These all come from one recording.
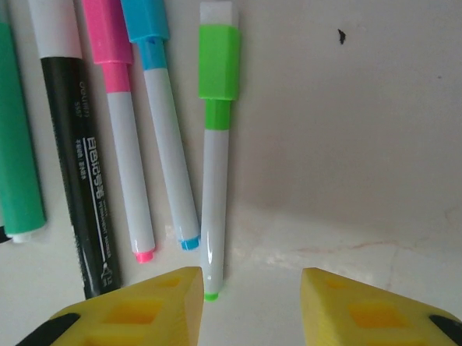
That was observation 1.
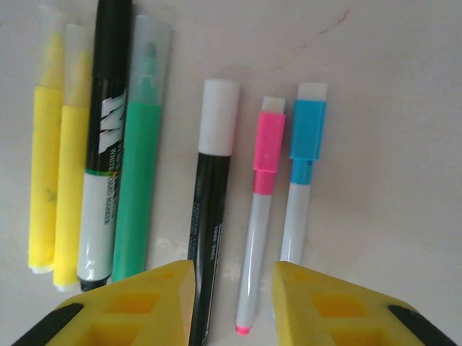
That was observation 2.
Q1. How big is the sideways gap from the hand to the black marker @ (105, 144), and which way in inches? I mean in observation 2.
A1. Left: 2.3 inches

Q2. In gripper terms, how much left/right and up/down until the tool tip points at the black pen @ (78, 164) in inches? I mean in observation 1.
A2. Left: 2.8 inches / up: 0.7 inches

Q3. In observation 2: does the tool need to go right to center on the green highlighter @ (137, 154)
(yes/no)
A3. No

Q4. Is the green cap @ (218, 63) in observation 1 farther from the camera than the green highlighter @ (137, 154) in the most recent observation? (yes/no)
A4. No

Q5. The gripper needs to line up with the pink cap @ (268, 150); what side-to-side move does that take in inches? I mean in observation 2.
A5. Right: 0.6 inches

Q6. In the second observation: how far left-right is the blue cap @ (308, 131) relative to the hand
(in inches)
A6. Right: 1.2 inches

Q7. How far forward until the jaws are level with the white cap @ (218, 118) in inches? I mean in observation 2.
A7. 1.9 inches

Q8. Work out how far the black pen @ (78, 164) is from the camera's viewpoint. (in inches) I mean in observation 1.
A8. 4.9 inches

